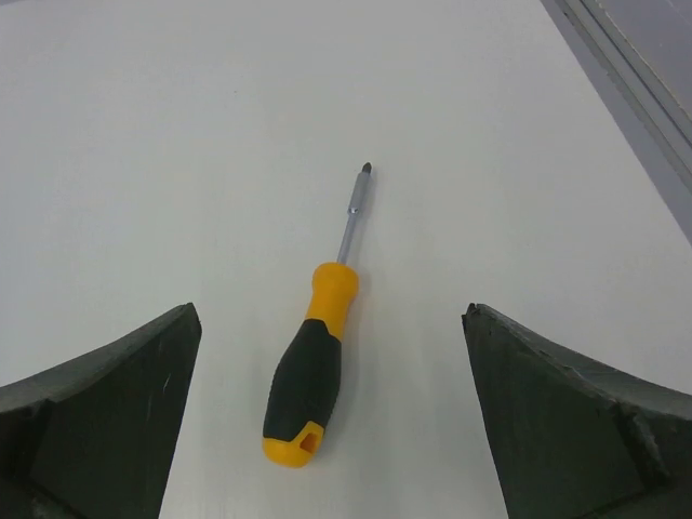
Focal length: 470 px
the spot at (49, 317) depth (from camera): 0.299m
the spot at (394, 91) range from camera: 0.364m
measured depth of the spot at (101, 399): 0.086m
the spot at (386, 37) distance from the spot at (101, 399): 0.389m
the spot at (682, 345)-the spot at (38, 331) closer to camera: The spot at (682, 345)
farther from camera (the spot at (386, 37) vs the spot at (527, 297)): The spot at (386, 37)
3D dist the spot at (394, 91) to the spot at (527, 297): 0.193m
